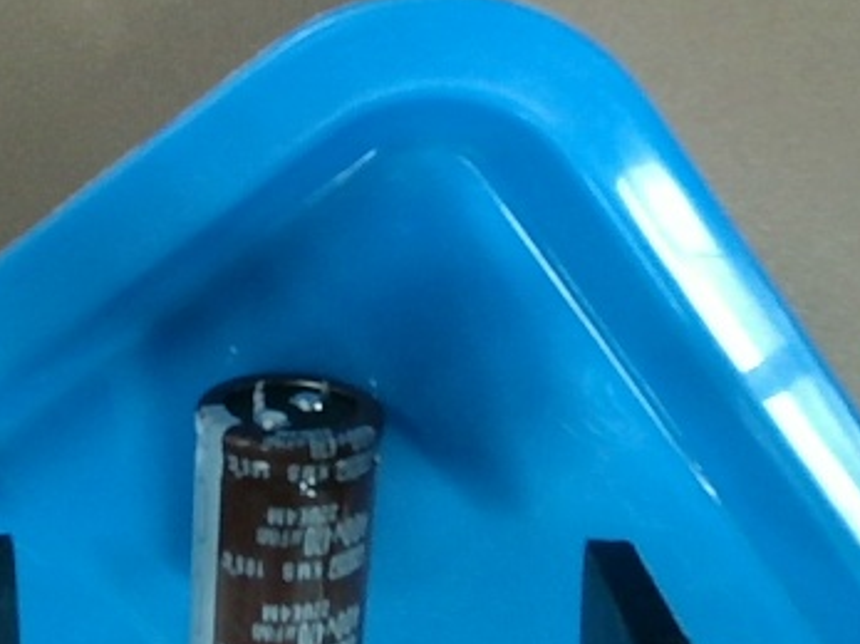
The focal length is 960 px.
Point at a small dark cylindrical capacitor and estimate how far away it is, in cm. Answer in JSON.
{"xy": [288, 447], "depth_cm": 14.1}
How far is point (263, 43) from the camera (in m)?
0.16
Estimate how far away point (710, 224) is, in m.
0.13
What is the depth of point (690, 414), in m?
0.16
